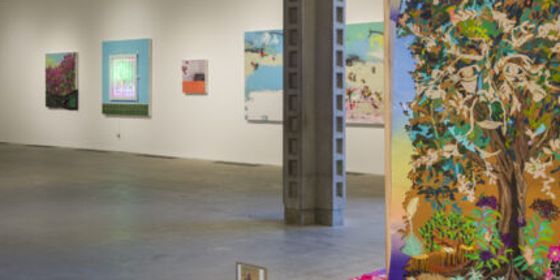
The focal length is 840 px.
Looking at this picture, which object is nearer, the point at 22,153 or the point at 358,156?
the point at 358,156

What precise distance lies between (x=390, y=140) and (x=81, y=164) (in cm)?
1156

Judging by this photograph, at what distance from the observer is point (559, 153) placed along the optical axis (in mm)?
3981

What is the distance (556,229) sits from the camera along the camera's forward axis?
401cm

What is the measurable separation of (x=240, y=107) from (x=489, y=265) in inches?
465

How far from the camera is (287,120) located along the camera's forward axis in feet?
27.9

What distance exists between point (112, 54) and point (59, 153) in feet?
8.29

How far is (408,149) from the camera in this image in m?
4.54

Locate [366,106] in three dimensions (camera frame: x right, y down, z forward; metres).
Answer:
(1.43, -0.56, 14.13)

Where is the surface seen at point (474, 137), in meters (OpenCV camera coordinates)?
(0.97, -0.01, 4.28)

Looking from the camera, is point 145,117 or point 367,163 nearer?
point 367,163

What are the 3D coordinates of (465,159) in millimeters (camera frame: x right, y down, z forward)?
(932, 101, 4326)

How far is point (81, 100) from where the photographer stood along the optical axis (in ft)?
64.4

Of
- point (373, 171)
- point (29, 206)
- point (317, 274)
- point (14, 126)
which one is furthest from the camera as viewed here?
point (14, 126)

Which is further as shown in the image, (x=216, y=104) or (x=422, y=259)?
(x=216, y=104)

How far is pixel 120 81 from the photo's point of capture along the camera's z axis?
18541 mm

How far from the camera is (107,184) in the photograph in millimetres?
12009

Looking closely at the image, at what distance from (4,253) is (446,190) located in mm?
3954

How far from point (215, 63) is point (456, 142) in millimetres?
12214

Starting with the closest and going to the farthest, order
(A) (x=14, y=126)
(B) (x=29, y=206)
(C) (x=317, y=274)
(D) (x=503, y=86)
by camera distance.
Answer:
(D) (x=503, y=86) → (C) (x=317, y=274) → (B) (x=29, y=206) → (A) (x=14, y=126)

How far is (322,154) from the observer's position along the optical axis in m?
8.41

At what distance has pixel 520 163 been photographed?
411 centimetres

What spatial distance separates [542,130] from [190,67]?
1321 cm
